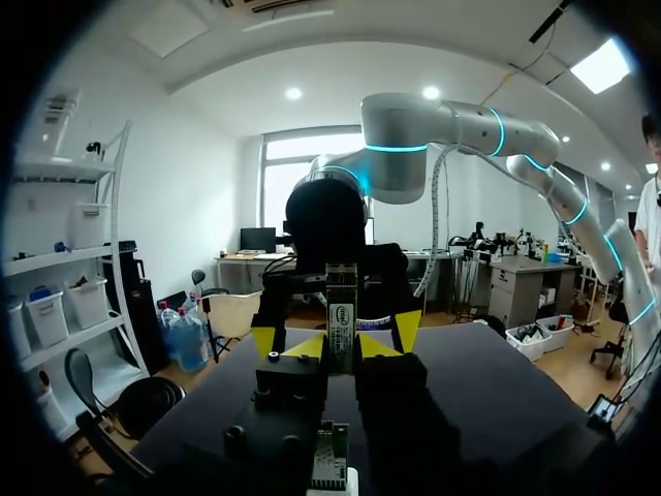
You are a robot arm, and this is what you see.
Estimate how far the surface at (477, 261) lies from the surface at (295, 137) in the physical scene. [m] A string stretched from the surface at (295, 137) to the surface at (477, 261) would measure 2.954m.
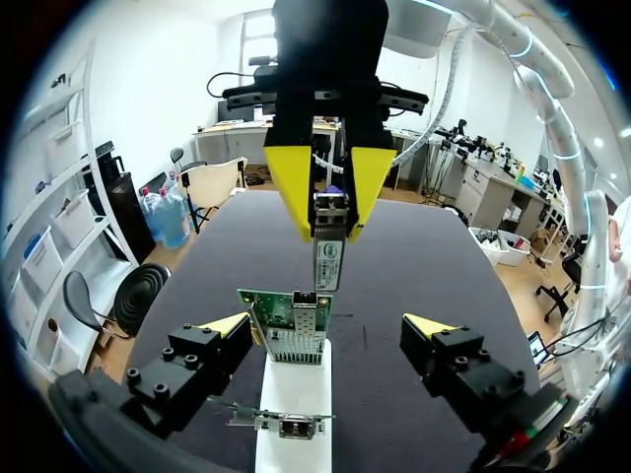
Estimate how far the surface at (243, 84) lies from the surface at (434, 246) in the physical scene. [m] A string stretched from the surface at (434, 246) to the surface at (243, 84) would measure 3.224m.
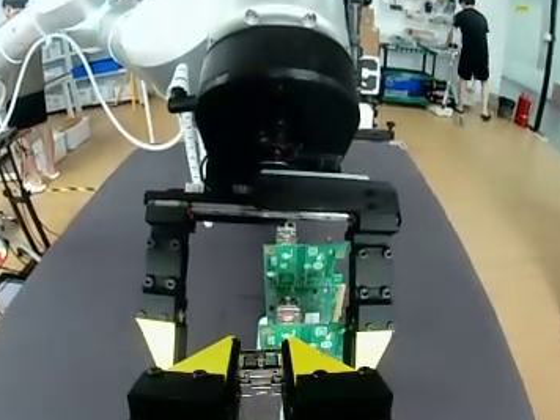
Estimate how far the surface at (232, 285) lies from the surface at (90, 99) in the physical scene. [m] A string stretched from the surface at (90, 99) to the surface at (232, 285) would measure 4.678m.
